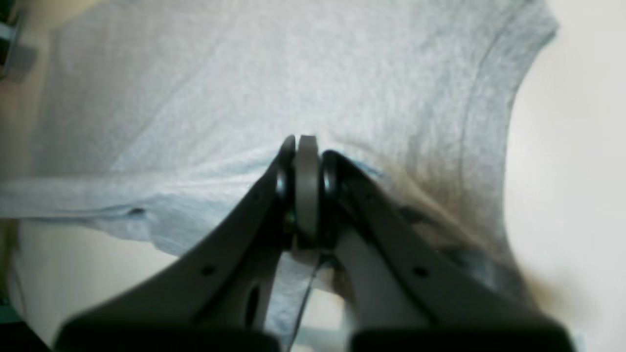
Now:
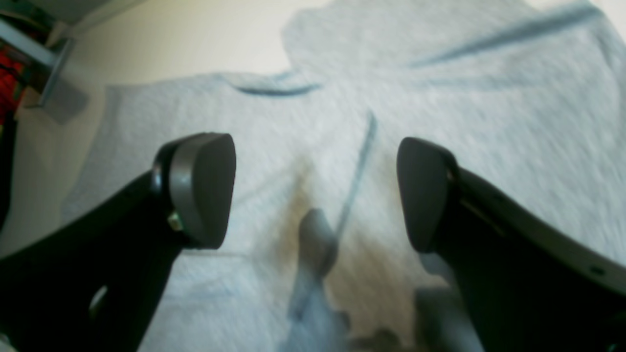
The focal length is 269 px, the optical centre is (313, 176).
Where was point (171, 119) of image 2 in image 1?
[104, 38]
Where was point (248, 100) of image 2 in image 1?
[167, 0]
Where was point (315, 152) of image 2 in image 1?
[224, 27]
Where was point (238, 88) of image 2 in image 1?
out of view
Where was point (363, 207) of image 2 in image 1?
[262, 60]
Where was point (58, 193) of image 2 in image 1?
[21, 141]
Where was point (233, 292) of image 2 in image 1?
[174, 164]
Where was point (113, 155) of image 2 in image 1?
[61, 90]
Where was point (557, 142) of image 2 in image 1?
out of view
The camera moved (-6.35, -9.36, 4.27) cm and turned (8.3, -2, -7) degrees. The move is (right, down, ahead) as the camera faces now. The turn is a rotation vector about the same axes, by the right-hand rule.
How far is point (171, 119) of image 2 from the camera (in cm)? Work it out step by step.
Same point in image 1: (104, 38)
Lens distortion: small
With the camera's turn undone = (104, 38) rotated by (-8.3, 2, 7) degrees = (146, 65)
Parallax in y = 65 - 119 = -54 px
Pixels from centre = 65 - 176 = -111 px
Depth = (focal length * move down - pixels from centre * move ahead) / parallax = (269 * (-9.36) - (-111) * 4.27) / (-54) = (-2517.84 - (-473.97)) / (-54) = -2043.87 / (-54) = 37.8 cm
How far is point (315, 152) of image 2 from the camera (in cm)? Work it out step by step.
Same point in image 1: (224, 27)
Lens distortion: small
With the camera's turn undone = (224, 27) rotated by (-8.3, 2, 7) degrees = (255, 67)
Parallax in y = 67 - 152 = -85 px
Pixels from centre = 67 - 176 = -109 px
Depth = (focal length * move down - pixels from centre * move ahead) / parallax = (269 * (-9.36) - (-109) * 4.27) / (-85) = (-2517.84 - (-465.43)) / (-85) = -2052.41 / (-85) = 24.1 cm
